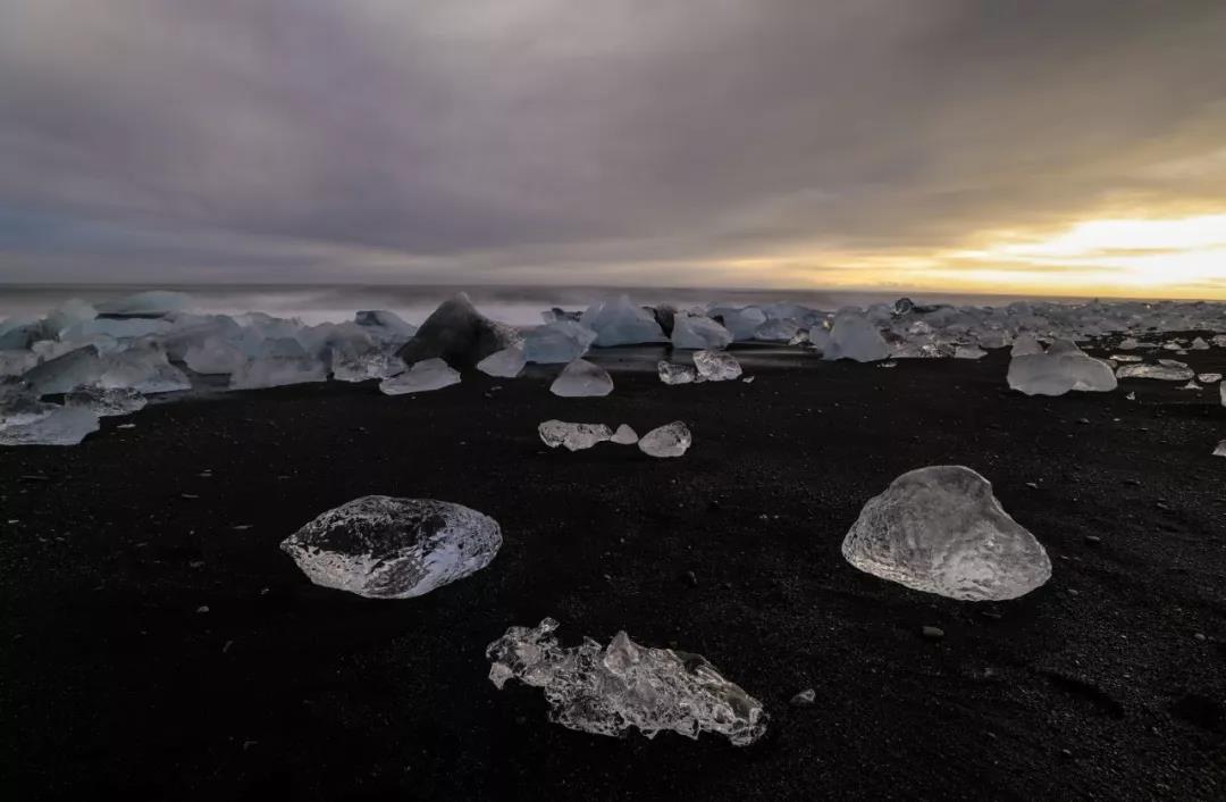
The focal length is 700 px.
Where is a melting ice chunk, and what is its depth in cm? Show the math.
Pixel: (626, 687)
Edges: (486, 652), (765, 719)
Apparent span = √((765 − 486)² + (719 − 652)²) = 287 px
Physical span ≈ 47.0 cm
Depth = focal length × physical span ÷ apparent span = 700 × 47.0 ÷ 287 = 114.6 cm
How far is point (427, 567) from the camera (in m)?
1.499
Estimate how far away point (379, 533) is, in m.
1.514
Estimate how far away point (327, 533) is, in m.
1.542
